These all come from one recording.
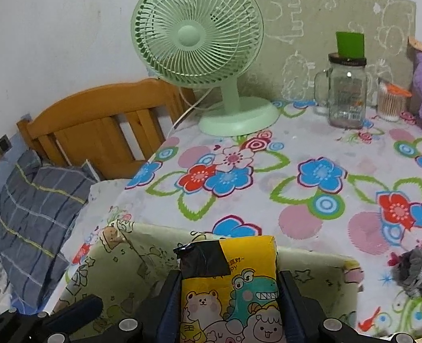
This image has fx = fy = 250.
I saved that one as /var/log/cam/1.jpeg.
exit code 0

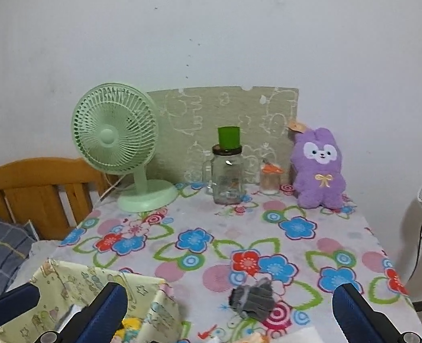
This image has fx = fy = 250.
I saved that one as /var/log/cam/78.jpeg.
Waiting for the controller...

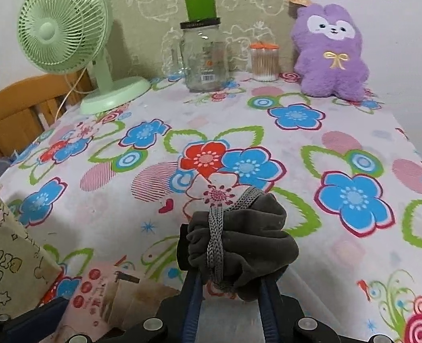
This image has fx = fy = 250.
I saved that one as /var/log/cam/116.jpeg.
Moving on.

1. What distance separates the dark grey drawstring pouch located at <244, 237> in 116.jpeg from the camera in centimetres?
The dark grey drawstring pouch located at <244, 237> in 116.jpeg sits about 11.6cm away.
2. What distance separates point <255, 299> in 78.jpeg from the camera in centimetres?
It's roughly 29.3cm from the lens.
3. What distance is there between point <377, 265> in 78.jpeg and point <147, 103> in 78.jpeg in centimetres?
Roughly 56.2cm in a straight line.
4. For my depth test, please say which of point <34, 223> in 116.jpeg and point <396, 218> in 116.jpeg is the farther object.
The farther one is point <34, 223> in 116.jpeg.
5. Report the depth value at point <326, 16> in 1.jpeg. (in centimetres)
About 42.8cm from the camera.
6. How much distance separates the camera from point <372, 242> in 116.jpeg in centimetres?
Around 16.7cm.
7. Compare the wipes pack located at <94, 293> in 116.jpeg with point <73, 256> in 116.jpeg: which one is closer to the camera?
The wipes pack located at <94, 293> in 116.jpeg is closest.
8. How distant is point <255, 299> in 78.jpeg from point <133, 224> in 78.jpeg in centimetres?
36.3cm
